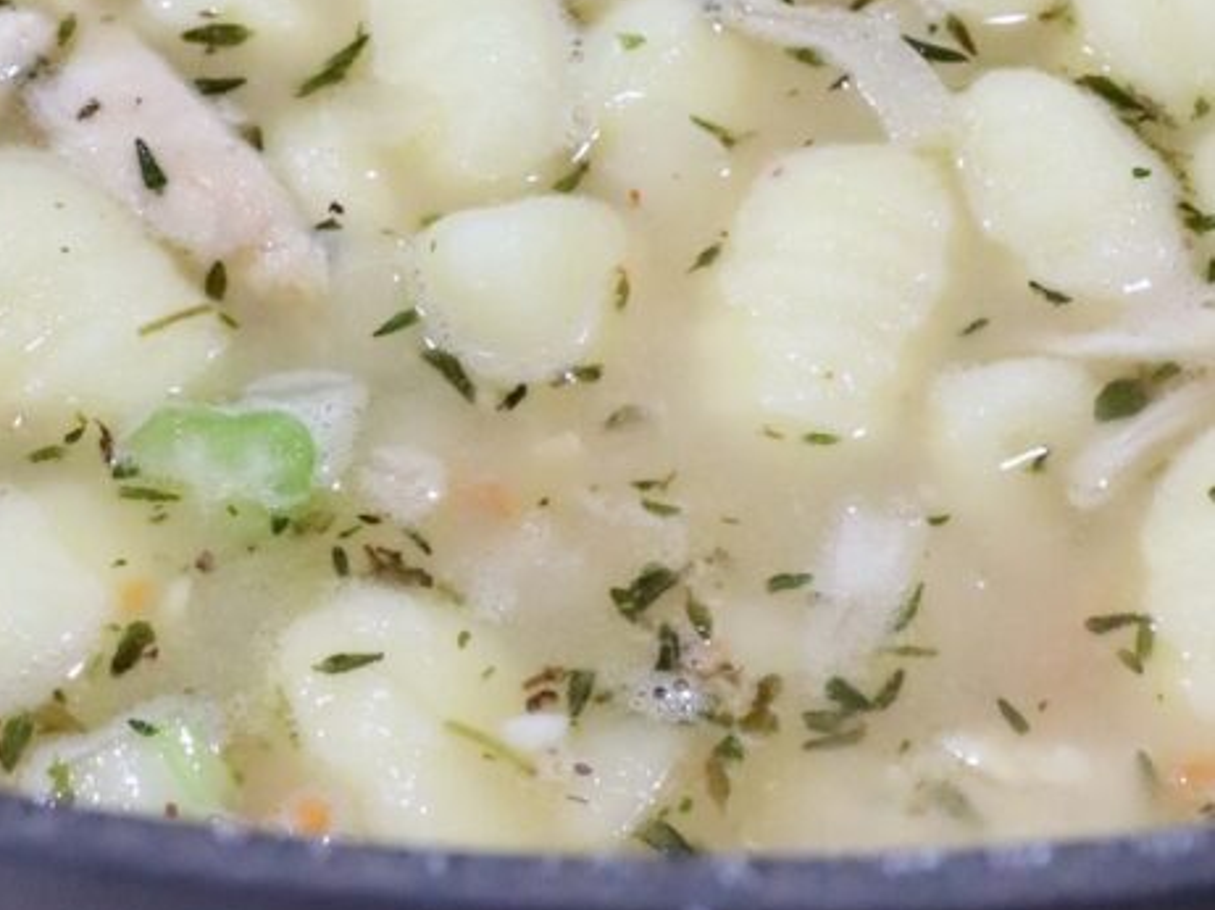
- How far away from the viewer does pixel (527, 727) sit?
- 375 millimetres.
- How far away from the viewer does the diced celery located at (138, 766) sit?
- 368 millimetres.
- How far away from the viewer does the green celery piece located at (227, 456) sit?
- 391 millimetres.
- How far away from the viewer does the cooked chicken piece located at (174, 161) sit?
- 414 millimetres.
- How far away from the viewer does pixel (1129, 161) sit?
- 414 millimetres.
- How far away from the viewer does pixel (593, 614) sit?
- 386 millimetres.
